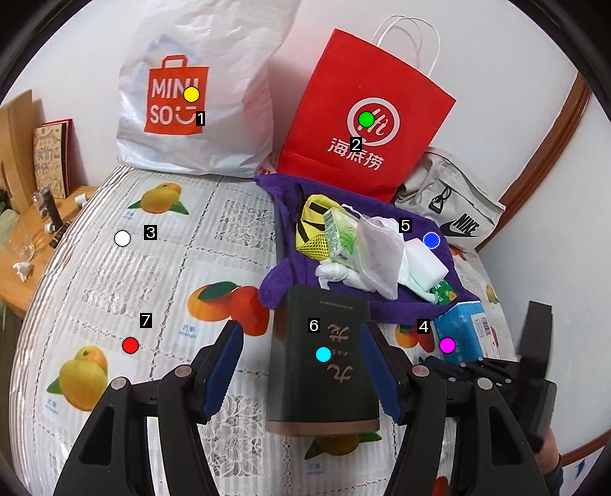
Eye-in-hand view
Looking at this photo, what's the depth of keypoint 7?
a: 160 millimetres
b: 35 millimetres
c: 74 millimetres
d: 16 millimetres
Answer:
a
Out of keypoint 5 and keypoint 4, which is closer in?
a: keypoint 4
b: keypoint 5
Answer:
a
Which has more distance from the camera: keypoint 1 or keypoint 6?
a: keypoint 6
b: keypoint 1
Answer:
b
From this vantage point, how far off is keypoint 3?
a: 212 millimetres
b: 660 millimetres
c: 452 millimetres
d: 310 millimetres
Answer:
a
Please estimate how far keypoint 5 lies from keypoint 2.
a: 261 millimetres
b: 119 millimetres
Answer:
a
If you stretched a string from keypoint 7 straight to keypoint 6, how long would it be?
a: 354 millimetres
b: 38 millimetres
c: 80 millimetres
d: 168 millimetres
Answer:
d
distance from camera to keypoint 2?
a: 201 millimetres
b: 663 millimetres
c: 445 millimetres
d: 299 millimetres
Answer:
d
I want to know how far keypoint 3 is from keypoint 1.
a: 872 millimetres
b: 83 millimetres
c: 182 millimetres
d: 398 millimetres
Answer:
c
